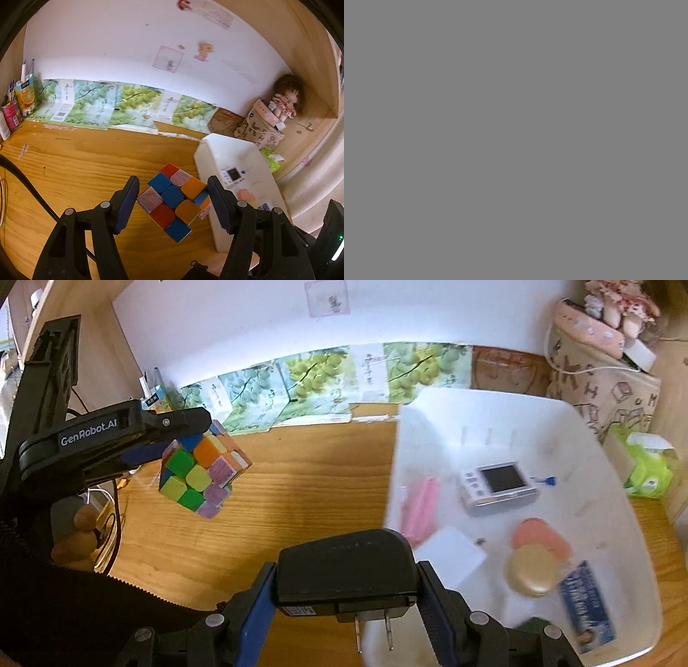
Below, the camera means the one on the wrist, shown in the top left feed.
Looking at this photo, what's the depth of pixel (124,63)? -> Approximately 31.0 centimeters
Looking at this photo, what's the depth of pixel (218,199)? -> Approximately 9.0 centimeters
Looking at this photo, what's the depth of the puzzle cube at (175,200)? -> Approximately 11.0 centimeters
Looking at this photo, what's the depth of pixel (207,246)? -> Approximately 22.1 centimeters
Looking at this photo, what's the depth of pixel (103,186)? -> Approximately 24.3 centimeters
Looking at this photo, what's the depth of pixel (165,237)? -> Approximately 21.5 centimeters
